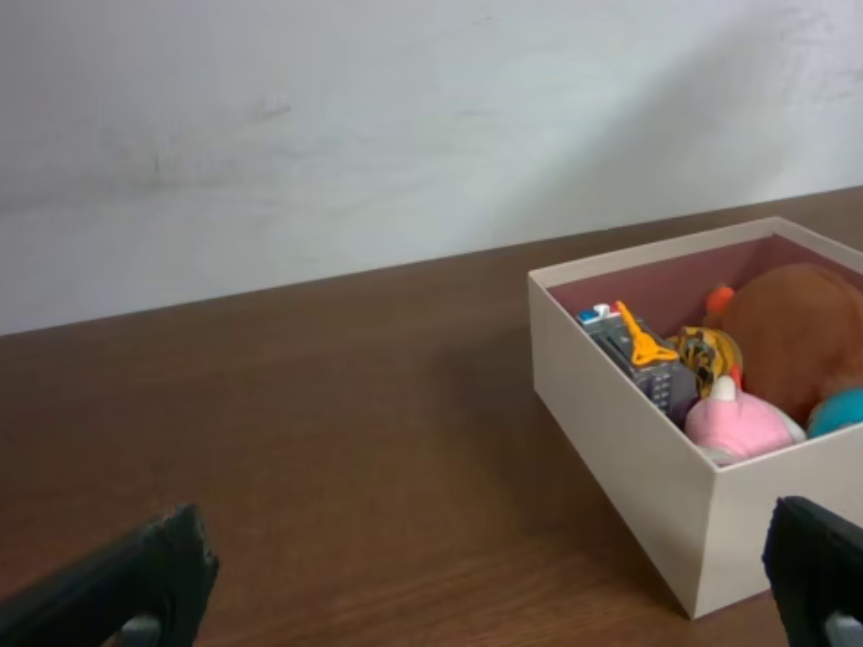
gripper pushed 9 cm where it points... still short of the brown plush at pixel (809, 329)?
Yes.
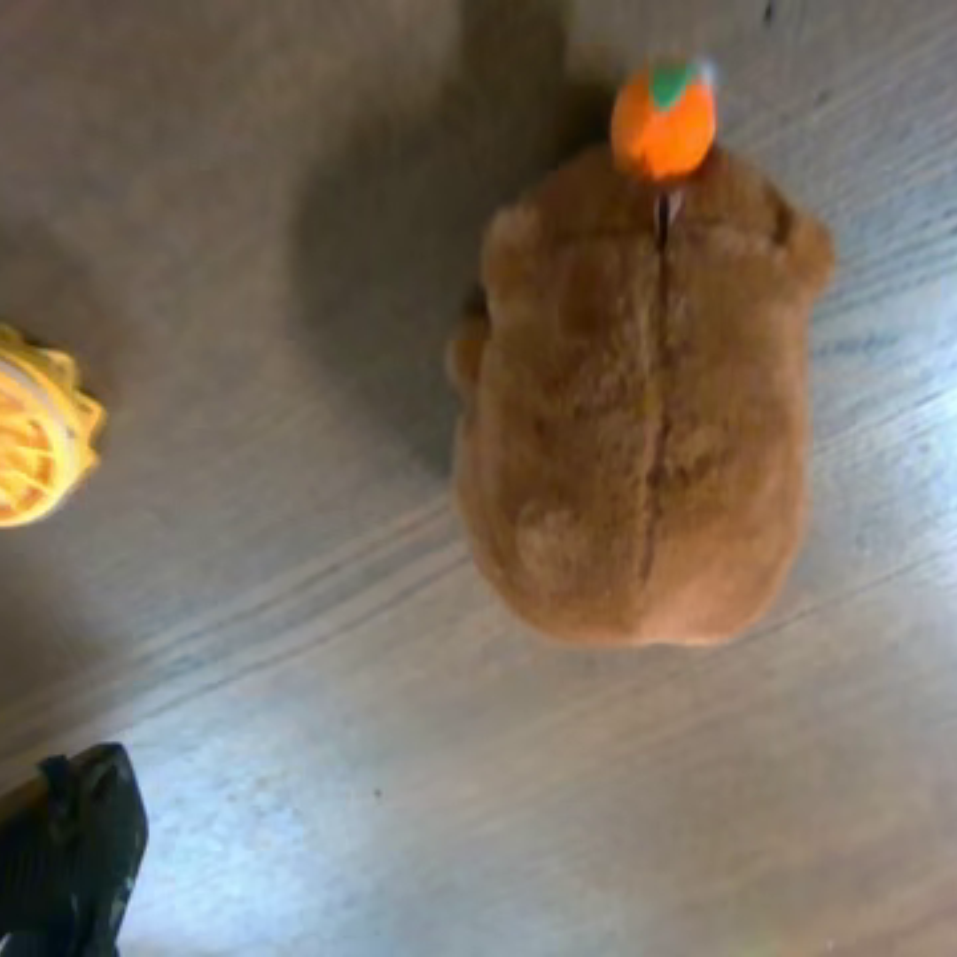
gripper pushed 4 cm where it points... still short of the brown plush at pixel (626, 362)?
Yes.
